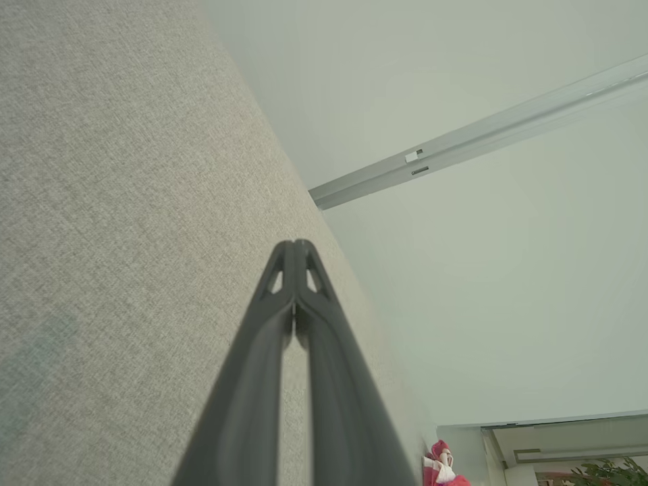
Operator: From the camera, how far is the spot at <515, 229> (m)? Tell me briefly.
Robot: The spot at <515, 229> sits 0.733 m from the camera.
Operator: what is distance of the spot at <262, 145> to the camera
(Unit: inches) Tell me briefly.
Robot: The depth of the spot at <262, 145> is 12.8 in.
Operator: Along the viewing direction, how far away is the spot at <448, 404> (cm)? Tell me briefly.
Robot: The spot at <448, 404> sits 118.3 cm from the camera.
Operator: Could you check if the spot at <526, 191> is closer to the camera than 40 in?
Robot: yes
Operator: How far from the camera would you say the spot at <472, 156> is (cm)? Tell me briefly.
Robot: The spot at <472, 156> lies at roughly 64.8 cm from the camera.
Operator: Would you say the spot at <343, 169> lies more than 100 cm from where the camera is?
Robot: no
